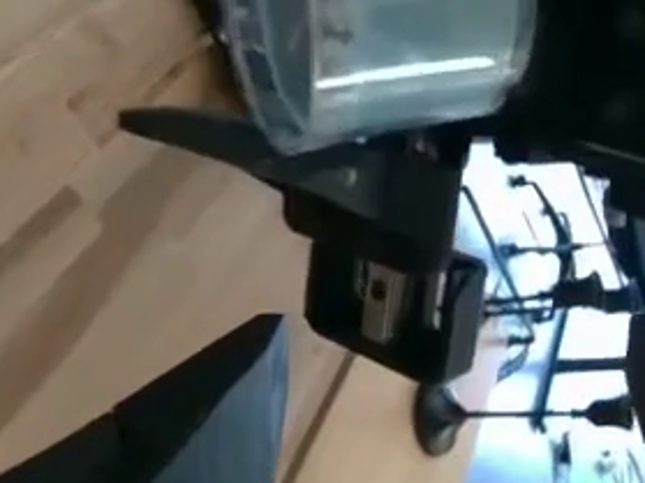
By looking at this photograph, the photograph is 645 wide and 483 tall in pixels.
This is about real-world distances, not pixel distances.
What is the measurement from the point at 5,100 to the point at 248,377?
0.507m

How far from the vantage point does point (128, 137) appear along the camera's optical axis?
24.23 inches

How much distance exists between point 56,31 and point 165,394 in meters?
0.554

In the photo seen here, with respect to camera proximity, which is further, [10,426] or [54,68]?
[54,68]

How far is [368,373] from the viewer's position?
58.3 cm

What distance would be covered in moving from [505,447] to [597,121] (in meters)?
3.089

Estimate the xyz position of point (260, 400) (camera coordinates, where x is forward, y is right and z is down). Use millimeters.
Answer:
(91, -7, 19)

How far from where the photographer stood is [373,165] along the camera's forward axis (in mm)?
178

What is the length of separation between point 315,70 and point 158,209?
0.519 metres

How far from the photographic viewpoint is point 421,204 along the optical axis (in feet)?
0.603

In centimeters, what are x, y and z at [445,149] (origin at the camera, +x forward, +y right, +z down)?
(19.4, 3.3, -2.4)

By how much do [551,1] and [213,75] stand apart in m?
0.547

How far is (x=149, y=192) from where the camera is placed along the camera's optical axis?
626 millimetres

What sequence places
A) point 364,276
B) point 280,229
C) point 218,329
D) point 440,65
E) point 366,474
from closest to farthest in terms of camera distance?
point 440,65, point 364,276, point 366,474, point 218,329, point 280,229

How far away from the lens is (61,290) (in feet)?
1.813

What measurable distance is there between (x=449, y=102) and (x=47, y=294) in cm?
46.0

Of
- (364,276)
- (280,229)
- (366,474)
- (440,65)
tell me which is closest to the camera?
(440,65)

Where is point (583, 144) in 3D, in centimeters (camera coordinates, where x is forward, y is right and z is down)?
(18.9, 6.9, -2.5)

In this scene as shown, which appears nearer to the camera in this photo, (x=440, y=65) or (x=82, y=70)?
(x=440, y=65)

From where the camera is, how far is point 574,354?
3.773 meters

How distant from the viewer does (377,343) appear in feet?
0.712

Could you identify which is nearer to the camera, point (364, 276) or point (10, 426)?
point (364, 276)

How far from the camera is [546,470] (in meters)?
3.374
